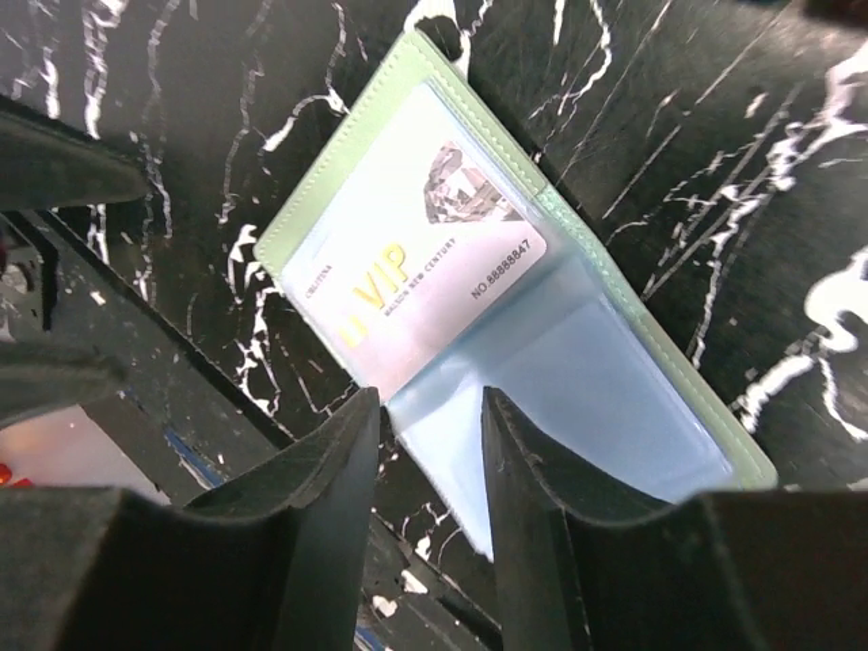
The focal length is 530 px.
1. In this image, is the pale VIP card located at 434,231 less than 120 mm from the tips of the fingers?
yes
